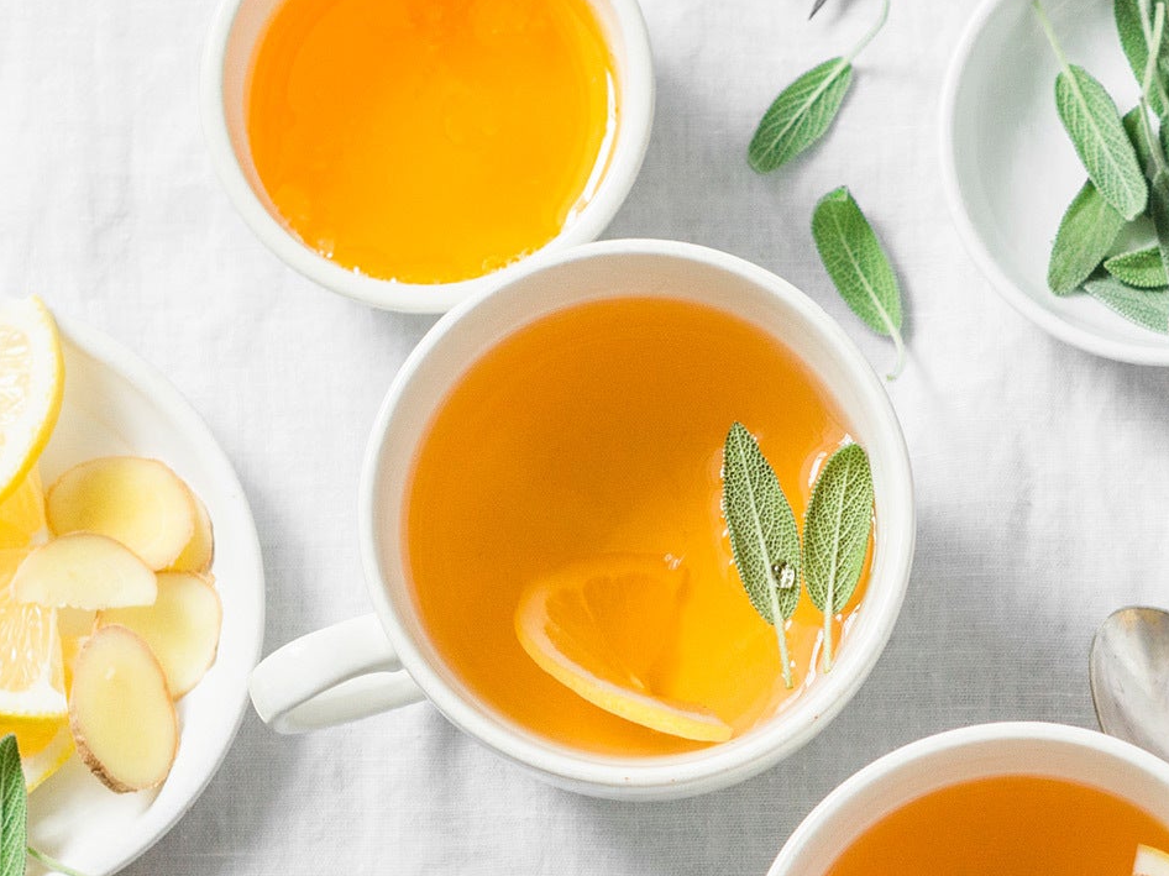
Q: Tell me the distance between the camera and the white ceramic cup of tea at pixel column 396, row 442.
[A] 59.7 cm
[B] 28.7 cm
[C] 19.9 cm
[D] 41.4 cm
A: [D] 41.4 cm
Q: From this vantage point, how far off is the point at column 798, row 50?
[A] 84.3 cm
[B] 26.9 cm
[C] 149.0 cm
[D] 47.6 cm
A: [D] 47.6 cm
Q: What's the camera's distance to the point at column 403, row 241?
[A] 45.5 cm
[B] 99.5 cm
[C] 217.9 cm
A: [A] 45.5 cm
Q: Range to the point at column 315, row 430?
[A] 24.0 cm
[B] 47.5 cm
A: [B] 47.5 cm
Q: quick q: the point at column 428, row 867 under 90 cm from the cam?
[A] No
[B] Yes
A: [B] Yes
